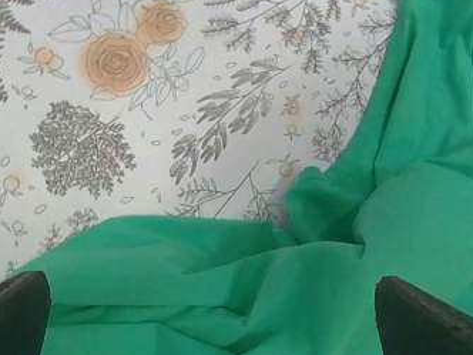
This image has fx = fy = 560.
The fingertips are 20cm off the table.
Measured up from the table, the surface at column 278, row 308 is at 5cm.
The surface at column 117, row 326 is 2cm above the table.
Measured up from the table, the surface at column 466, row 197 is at 5cm.
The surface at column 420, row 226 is 7cm above the table.
